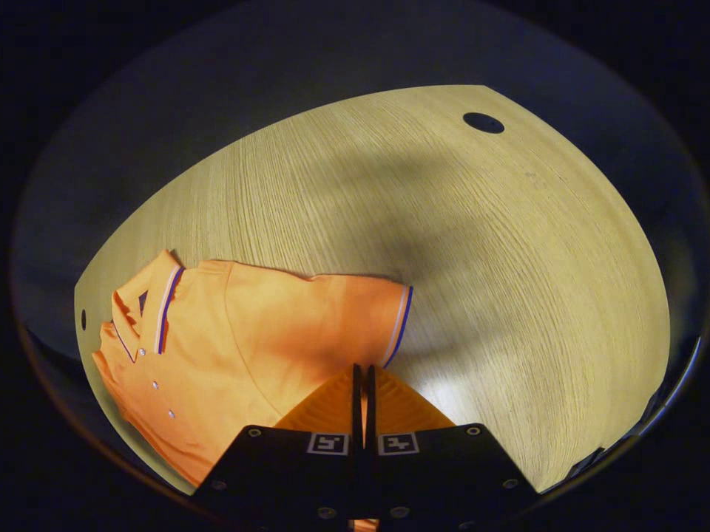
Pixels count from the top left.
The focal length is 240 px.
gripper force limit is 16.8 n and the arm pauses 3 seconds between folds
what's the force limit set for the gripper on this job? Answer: the gripper force limit is 16.8 n.
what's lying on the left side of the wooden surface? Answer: an orange polo shirt
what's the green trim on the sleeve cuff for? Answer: the cuff trim isn't green, it's blue and white
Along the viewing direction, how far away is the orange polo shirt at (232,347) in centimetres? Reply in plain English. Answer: I'd estimate 17.3 centimeters.
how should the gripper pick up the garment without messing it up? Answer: pinch the fabric gently near an edge and lift slowly so it doesn't bunch up or snag.
